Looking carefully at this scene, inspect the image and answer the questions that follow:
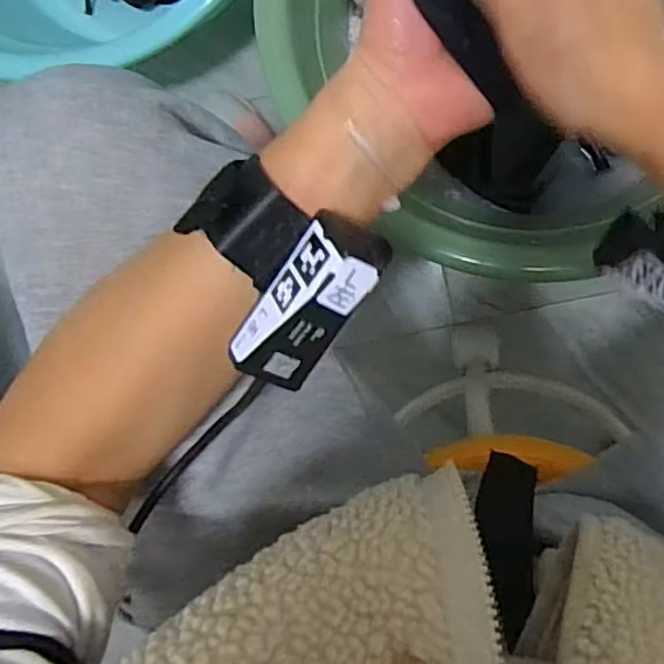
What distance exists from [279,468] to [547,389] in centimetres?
33.9

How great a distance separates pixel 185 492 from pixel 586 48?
0.921ft

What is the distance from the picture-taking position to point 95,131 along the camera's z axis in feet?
0.993

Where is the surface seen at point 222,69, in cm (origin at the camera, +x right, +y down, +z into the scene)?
(-12.6, -31.4, 76.3)

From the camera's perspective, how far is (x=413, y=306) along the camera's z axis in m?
0.761

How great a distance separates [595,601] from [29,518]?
205mm

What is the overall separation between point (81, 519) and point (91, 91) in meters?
0.181

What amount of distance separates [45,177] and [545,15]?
22.7 cm

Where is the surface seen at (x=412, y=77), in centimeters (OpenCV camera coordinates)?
(3.3, -10.4, 25.1)

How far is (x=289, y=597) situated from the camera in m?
0.236

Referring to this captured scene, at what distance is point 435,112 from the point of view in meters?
0.258

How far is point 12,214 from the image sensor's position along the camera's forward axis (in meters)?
0.317

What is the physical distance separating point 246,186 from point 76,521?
0.141 metres

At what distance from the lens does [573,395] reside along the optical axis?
623mm

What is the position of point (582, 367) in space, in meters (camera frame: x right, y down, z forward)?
(0.281, 0.037, 0.713)

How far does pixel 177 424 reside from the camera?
0.309 metres

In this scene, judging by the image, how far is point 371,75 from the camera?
0.825 ft

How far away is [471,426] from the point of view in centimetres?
60.5
